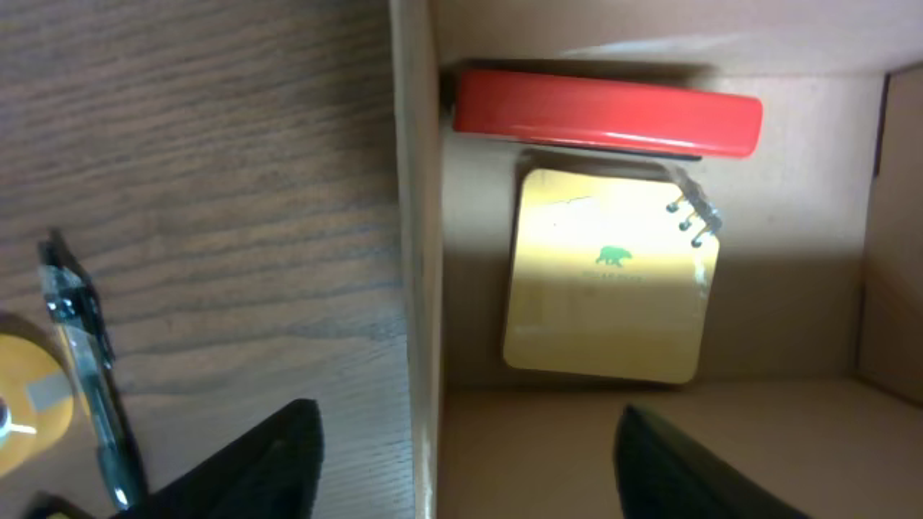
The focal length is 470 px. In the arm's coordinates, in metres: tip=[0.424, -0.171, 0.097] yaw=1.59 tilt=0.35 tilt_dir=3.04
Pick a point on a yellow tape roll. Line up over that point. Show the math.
Yellow tape roll: at (36, 398)
Where the gripper would land: (451, 312)
Offset right in the image ≈ -0.168 m
Offset up in the image ≈ -0.034 m
Image right, in the arm's axes = (cos(yaw), sin(yaw)) = (cos(1.59), sin(1.59)) = (-0.019, 1.000)
Image up, in the arm's axes = (-sin(yaw), cos(yaw)) = (-1.000, -0.019)
Move = offset right · image right + offset up · image up = -0.168 · (-0.019, 1.000) + (-0.034) · (-1.000, -0.019) = (0.037, -0.167) m
Target = tip + move = (0.424, -0.171) + (0.037, -0.167) = (0.461, -0.338) m
Distance to move = √(0.037² + (-0.167)²) = 0.171 m
Lined up to begin with (within 0.02 m)? 0.171 ≥ 0.02, so no
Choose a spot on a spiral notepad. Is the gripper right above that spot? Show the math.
Spiral notepad: at (616, 242)
Where the gripper would land: (451, 312)
Offset right in the image ≈ 0.067 m
Offset up in the image ≈ 0.031 m
Image right, in the arm's axes = (cos(yaw), sin(yaw)) = (cos(1.59), sin(1.59)) = (-0.019, 1.000)
Image up, in the arm's axes = (-sin(yaw), cos(yaw)) = (-1.000, -0.019)
Move = offset right · image right + offset up · image up = 0.067 · (-0.019, 1.000) + 0.031 · (-1.000, -0.019) = (-0.032, 0.066) m
Target = tip + move = (0.424, -0.171) + (-0.032, 0.066) = (0.392, -0.105) m
Distance to move = √((-0.032)² + 0.066²) = 0.073 m
Lined up (within 0.02 m)? 0.073 ≥ 0.02, so no
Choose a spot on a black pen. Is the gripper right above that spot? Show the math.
Black pen: at (72, 303)
Where the gripper would land: (451, 312)
Offset right in the image ≈ -0.156 m
Offset up in the image ≈ 0.004 m
Image right, in the arm's axes = (cos(yaw), sin(yaw)) = (cos(1.59), sin(1.59)) = (-0.019, 1.000)
Image up, in the arm's axes = (-sin(yaw), cos(yaw)) = (-1.000, -0.019)
Move = offset right · image right + offset up · image up = -0.156 · (-0.019, 1.000) + 0.004 · (-1.000, -0.019) = (-0.001, -0.156) m
Target = tip + move = (0.424, -0.171) + (-0.001, -0.156) = (0.423, -0.327) m
Distance to move = √((-0.001)² + (-0.156)²) = 0.156 m
Lined up (within 0.02 m)? 0.156 ≥ 0.02, so no
